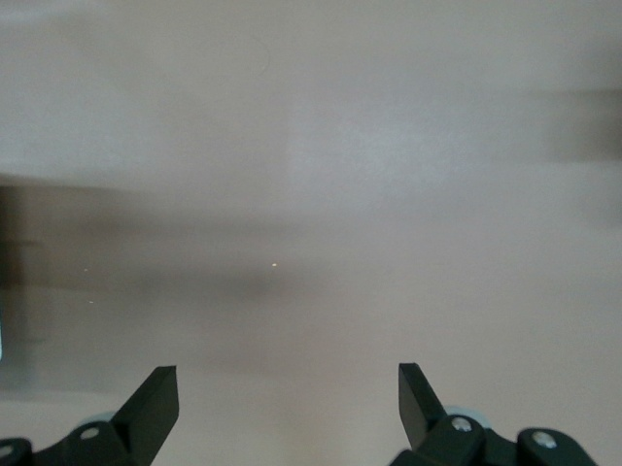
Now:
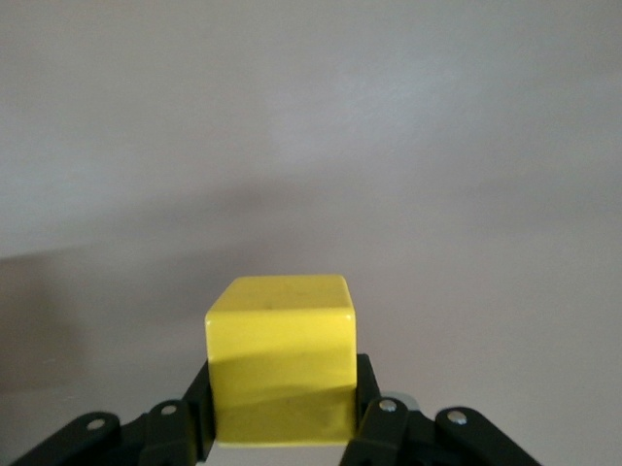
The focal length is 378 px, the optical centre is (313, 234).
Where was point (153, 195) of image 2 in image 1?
[200, 168]
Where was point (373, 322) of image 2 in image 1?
[329, 295]
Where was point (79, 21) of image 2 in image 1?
[186, 46]
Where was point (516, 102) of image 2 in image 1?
[457, 165]
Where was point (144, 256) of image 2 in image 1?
[182, 208]
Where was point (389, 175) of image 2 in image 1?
[363, 193]
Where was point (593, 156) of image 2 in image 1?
[502, 214]
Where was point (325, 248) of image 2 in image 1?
[308, 233]
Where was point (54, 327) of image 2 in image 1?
[104, 244]
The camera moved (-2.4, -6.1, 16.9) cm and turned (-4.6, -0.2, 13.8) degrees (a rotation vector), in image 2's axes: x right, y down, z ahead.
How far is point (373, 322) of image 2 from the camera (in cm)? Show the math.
Match in image 1: (329, 295)
Lens distortion: small
Without the rotation = (329, 295) rotated by (4.6, 0.2, -13.8) degrees = (341, 259)
Disparity in y = 259 − 322 = -63 px
Pixels from centre = 259 − 234 = 25 px
Depth = (focal length × move down − pixels from centre × move ahead) ÷ disparity = (378 × (-6.1) − 25 × 16.9) ÷ (-63) = (-2305.8 − 422.5) ÷ (-63) = -2728.3 ÷ (-63) = 43.3 cm
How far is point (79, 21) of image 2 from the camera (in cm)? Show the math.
Match in image 1: (186, 46)
Lens distortion: small
Without the rotation = (186, 46) rotated by (4.6, 0.2, -13.8) degrees = (136, 45)
Disparity in x = 136 − 79 = 57 px
Pixels from centre = 136 − 313 = -177 px
Depth = (focal length × move right − pixels from centre × move ahead) ÷ disparity = (378 × (-2.4) − (-177) × 16.9) ÷ 57 = (-907.2 − (-2991.3)) ÷ 57 = 2084.1 ÷ 57 = 36.6 cm
